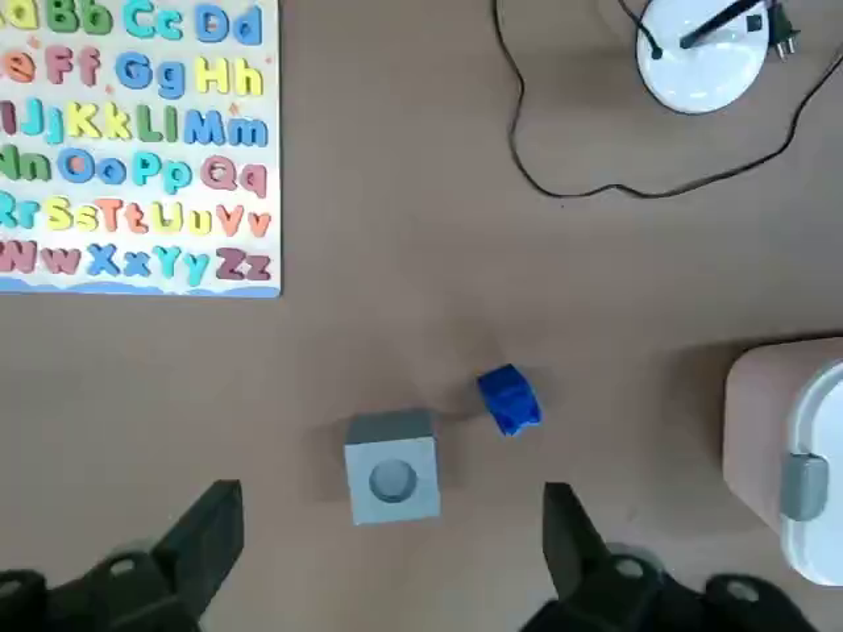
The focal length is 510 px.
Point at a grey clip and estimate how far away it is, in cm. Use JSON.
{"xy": [806, 470], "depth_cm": 46.8}
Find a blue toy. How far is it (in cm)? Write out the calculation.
Location: (510, 400)
Edges: (489, 409), (532, 389)
Span in pixels = sqrt((532 - 489)**2 + (409 - 389)**2) = 47 px
Real span ~ 4.8 cm
Depth = focal length * real span / span in pixels = 510 * 4.8 / 47 = 52.1 cm
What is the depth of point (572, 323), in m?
0.58
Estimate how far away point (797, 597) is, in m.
0.69
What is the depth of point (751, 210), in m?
0.57
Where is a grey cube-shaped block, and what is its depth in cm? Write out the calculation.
Location: (390, 447)
Edges: (386, 412), (396, 521)
Span in pixels = sqrt((396 - 386)**2 + (521 - 412)**2) = 109 px
Real span ~ 11.5 cm
Depth = focal length * real span / span in pixels = 510 * 11.5 / 109 = 53.8 cm
